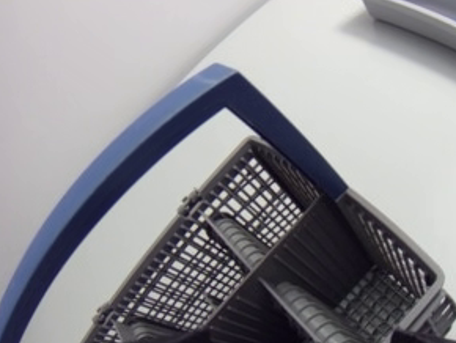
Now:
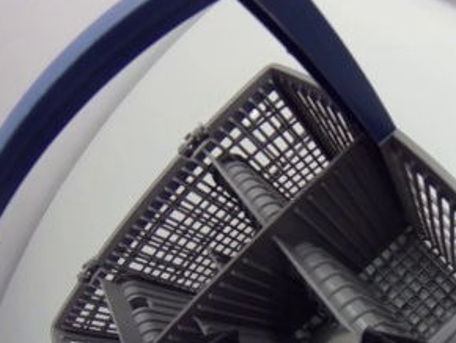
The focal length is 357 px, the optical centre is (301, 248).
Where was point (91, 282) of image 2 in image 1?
[105, 324]
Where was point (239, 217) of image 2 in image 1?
[230, 265]
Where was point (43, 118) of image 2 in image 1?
[101, 197]
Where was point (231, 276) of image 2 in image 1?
[227, 310]
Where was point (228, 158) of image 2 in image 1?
[219, 215]
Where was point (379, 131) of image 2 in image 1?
[335, 191]
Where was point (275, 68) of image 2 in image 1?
[253, 140]
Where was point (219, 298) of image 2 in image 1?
[218, 329]
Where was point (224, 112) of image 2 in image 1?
[213, 178]
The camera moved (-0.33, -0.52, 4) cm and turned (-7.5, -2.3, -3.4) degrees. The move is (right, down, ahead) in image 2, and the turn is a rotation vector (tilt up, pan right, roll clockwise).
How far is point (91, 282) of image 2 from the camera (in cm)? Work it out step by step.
Same point in image 1: (105, 324)
Lens distortion: too large to triangulate
Estimated depth ≈ 19.1 cm
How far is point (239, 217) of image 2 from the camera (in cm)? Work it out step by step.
Same point in image 1: (230, 265)
Lens distortion: small
Corrected for the turn = (230, 265) rotated by (7.5, 2.3, 3.4) degrees = (245, 214)
Shift in x = 245 - 239 = 6 px, too small to triangulate
Estimated depth ≈ 23.2 cm
